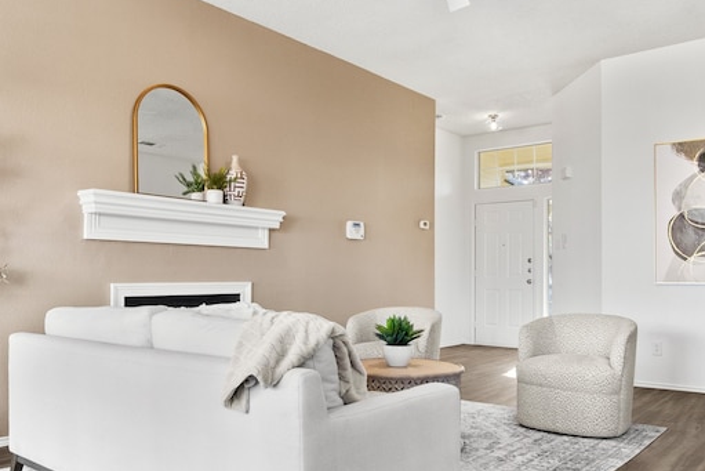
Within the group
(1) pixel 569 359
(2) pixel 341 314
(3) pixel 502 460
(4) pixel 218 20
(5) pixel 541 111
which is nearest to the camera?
(3) pixel 502 460

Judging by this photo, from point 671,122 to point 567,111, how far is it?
1.16m

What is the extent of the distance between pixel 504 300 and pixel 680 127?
11.4 ft

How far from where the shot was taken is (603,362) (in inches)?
144

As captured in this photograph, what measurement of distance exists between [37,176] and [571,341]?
3521 mm

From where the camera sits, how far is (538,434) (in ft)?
11.9

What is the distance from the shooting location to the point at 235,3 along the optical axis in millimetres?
4470

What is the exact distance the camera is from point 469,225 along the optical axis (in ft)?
27.2

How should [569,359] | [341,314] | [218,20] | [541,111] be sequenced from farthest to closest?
1. [541,111]
2. [341,314]
3. [218,20]
4. [569,359]

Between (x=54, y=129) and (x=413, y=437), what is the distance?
2858mm

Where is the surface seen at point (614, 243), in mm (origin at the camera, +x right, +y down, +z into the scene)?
(2379, 75, 5381)

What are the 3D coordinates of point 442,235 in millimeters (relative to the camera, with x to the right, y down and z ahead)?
(1184, 0, 7902)

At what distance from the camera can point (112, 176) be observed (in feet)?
12.8

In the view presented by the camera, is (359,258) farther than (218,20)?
Yes

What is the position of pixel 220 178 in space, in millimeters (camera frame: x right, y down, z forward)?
(-949, -406, 4375)

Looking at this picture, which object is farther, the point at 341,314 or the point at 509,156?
the point at 509,156

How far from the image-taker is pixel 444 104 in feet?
22.7

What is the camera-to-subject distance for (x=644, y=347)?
5.20 m

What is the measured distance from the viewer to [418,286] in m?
6.54

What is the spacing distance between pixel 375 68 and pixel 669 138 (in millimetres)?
2726

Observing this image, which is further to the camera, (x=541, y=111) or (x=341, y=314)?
(x=541, y=111)

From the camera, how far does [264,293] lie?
15.7ft

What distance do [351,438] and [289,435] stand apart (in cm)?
21
